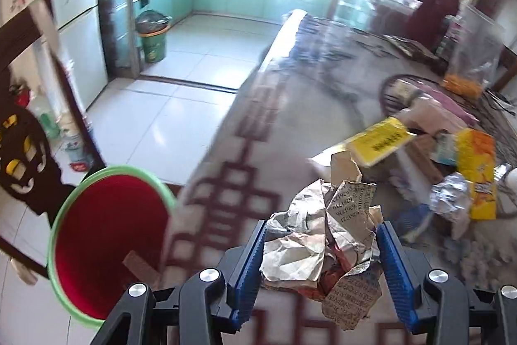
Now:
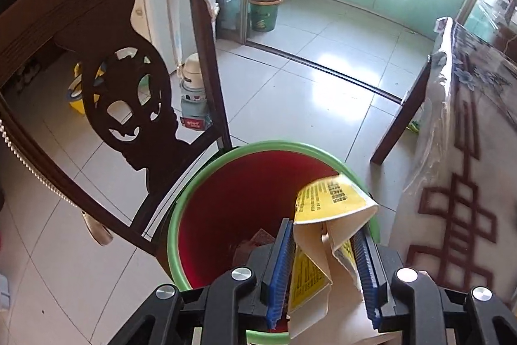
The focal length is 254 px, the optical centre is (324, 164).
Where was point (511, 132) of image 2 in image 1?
[333, 104]
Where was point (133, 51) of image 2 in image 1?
[15, 118]
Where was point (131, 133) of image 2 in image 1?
[27, 185]
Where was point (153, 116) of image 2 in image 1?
[40, 167]
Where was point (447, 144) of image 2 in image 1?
[224, 135]
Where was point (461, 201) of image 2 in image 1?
[229, 186]
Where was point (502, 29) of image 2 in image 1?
[378, 8]
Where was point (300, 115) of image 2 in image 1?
[191, 137]
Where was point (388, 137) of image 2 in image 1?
hidden
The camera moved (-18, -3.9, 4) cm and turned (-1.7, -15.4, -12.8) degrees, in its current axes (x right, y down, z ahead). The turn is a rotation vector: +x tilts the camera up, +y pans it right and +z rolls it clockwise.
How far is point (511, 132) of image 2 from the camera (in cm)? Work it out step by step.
In image 1: (333, 104)
Lens distortion: too large to triangulate
Estimated depth ≈ 35.1 cm
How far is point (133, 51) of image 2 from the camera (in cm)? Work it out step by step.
In image 1: (15, 118)
Lens distortion: too large to triangulate
Estimated depth ≈ 27.5 cm
